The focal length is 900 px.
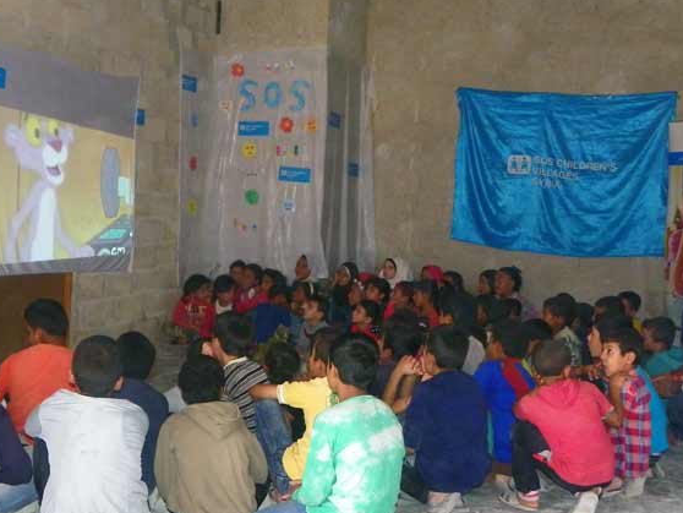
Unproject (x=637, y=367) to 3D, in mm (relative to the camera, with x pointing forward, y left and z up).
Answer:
(3853, -1260, -475)

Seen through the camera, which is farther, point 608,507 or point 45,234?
point 45,234

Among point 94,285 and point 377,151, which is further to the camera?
point 377,151

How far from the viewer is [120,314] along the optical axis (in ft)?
21.0

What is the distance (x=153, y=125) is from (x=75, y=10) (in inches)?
45.5

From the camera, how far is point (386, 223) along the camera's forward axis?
8236 mm

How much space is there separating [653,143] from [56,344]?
5.34m

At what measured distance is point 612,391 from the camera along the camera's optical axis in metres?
3.62

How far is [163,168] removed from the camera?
685 cm

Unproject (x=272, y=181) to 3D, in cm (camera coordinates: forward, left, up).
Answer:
(750, 58, 63)

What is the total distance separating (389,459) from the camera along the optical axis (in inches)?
107

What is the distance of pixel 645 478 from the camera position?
379 cm

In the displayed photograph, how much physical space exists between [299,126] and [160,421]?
458 cm

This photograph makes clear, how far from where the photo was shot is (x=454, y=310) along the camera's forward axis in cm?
460

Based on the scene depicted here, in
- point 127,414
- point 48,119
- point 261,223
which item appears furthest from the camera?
point 261,223

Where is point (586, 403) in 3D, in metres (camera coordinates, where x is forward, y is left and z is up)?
(3.31, -0.90, -0.54)

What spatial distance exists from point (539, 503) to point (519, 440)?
1.04ft

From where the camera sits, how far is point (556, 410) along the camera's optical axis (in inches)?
130

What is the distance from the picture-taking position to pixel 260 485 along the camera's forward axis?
3.11 meters

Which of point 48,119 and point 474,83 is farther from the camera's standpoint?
point 474,83

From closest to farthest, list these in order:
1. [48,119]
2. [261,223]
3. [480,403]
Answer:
1. [480,403]
2. [48,119]
3. [261,223]

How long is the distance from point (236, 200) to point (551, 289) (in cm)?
281

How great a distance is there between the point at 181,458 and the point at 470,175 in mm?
5539
